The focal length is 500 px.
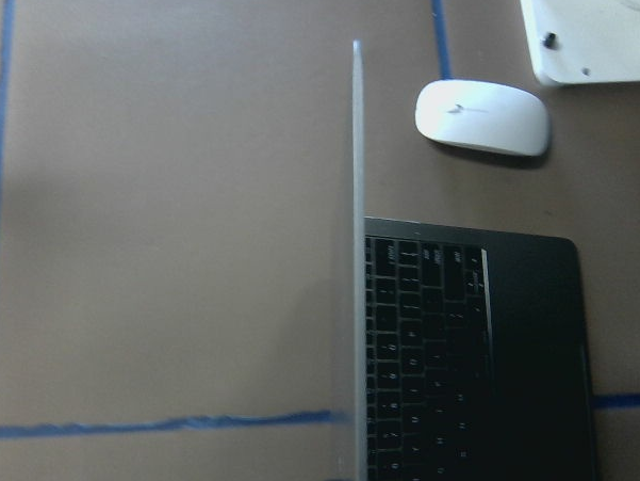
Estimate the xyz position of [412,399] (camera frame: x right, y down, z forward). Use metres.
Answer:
(0.068, 0.117, 0.363)

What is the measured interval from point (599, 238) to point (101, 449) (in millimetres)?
430

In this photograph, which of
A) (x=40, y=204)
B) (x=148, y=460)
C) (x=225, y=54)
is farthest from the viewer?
(x=225, y=54)

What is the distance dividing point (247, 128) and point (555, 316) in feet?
0.968

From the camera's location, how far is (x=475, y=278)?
1.272 feet

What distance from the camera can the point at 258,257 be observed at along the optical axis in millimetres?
407

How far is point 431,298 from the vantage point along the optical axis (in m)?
0.381

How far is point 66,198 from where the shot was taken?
0.414 meters

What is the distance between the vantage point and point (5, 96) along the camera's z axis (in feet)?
1.424

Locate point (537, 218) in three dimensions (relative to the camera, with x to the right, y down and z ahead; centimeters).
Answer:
(18.1, -1.9, 41.4)

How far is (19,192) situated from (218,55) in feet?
0.677

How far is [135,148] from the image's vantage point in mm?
425

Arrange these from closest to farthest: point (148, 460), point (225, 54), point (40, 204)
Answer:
1. point (148, 460)
2. point (40, 204)
3. point (225, 54)

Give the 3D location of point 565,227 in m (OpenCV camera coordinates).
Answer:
(0.205, -0.011, 0.413)

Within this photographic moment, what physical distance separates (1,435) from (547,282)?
0.441m

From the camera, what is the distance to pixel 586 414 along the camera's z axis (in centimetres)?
37.2

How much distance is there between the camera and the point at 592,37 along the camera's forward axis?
436 millimetres

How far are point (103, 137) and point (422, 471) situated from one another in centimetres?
37.1

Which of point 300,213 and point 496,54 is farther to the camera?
point 496,54

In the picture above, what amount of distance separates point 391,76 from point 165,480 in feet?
1.246

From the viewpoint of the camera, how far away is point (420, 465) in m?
0.354

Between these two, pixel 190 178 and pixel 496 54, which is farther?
pixel 496 54

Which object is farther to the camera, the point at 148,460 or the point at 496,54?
the point at 496,54
